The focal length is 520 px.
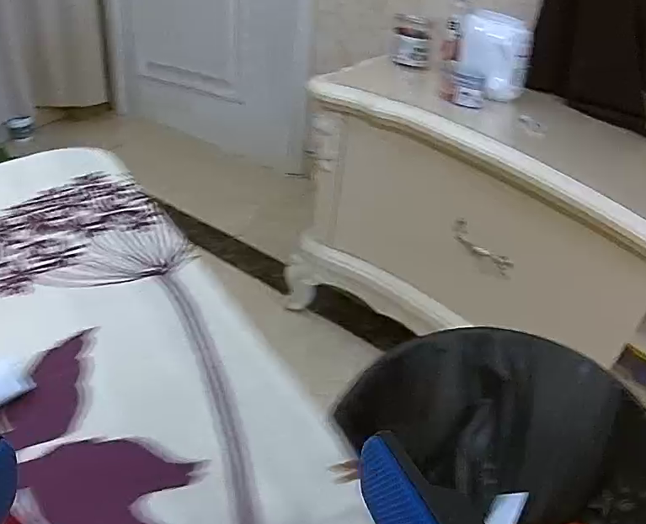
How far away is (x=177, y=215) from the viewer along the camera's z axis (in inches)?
56.05

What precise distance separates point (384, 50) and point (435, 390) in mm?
1200

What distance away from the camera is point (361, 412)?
1.011ft

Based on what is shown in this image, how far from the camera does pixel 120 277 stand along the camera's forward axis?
239 millimetres

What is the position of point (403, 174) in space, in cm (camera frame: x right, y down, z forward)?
(14.0, -14.9, 87.8)

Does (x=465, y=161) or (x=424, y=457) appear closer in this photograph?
(x=424, y=457)

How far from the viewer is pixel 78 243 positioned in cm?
25.9

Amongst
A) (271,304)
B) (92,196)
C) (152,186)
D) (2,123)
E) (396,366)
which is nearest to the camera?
(92,196)

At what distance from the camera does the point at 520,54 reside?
2.862 ft

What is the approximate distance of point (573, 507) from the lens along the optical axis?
331 millimetres

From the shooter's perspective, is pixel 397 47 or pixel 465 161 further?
pixel 397 47

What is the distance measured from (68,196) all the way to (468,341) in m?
0.28

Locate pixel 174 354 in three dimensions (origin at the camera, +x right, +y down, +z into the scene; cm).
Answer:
(-6.0, 3.8, 20.5)

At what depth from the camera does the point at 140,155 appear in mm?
1704

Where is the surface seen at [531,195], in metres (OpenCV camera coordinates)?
(0.317, -0.102, 0.736)

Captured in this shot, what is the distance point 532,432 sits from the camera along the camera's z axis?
345mm

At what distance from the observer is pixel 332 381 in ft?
3.35

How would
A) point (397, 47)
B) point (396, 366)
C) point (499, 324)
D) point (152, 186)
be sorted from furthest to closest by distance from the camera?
point (152, 186) → point (397, 47) → point (499, 324) → point (396, 366)

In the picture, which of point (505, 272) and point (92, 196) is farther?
point (505, 272)

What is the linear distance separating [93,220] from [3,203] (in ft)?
0.23

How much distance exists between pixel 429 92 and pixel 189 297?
2.551 ft

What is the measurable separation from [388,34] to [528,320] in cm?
86.2

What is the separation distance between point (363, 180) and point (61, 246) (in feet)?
2.36
